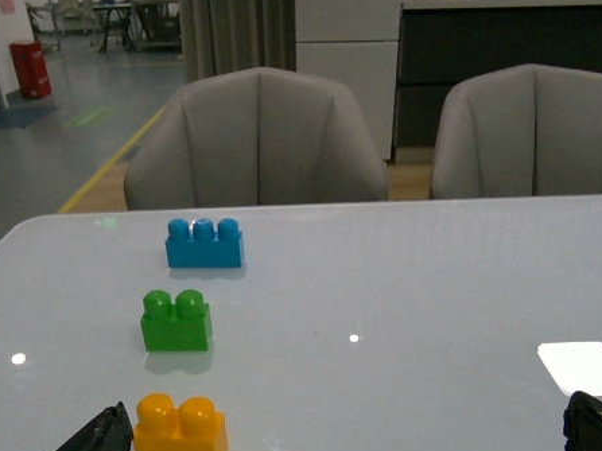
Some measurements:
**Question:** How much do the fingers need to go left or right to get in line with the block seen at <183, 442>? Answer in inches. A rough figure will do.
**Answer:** left: 3

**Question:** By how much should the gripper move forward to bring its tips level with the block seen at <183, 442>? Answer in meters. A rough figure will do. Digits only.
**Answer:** 0.21

